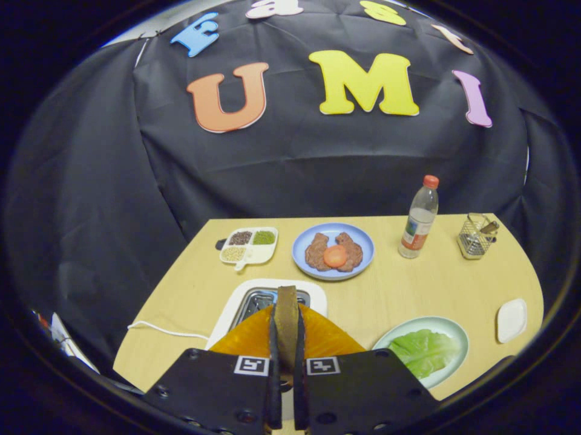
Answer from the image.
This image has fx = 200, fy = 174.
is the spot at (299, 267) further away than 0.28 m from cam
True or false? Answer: true
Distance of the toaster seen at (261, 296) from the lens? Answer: 0.232 m
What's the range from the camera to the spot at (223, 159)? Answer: 0.668 m
